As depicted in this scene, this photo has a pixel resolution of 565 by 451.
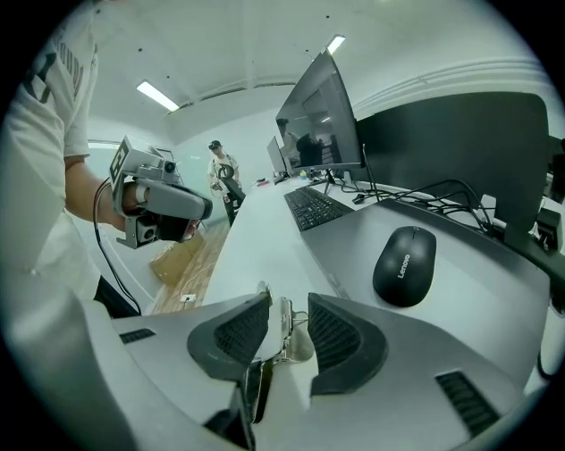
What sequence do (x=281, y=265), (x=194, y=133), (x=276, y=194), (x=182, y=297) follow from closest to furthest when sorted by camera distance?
(x=281, y=265) < (x=276, y=194) < (x=182, y=297) < (x=194, y=133)

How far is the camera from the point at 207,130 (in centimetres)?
288.1

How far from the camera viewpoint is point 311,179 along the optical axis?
0.815 metres

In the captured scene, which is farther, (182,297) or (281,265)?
(182,297)

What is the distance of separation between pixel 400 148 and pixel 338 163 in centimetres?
20.5

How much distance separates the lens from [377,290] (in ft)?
0.373

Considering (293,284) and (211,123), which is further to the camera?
(211,123)

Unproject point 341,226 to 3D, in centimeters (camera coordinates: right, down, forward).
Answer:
(11.5, 0.2, 24.8)

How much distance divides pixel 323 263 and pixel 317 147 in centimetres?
48.9

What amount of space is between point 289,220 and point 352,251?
250 mm

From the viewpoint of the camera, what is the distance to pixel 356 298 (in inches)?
4.76

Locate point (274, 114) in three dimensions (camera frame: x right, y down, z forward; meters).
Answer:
(-0.221, -2.991, 3.058)

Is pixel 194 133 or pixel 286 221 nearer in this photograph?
pixel 286 221

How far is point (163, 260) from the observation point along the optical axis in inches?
59.97

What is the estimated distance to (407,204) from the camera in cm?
22.5

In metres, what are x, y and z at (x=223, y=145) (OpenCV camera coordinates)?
(-1.526, -2.088, 3.071)

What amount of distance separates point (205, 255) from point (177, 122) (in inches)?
145.14

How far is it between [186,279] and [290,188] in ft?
6.178

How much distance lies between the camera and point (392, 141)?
29.0cm

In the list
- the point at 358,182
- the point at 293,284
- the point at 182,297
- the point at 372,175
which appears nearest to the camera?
the point at 293,284

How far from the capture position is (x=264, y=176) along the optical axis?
137.10 inches

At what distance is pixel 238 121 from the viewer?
9.728 feet

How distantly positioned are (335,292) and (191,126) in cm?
451.8
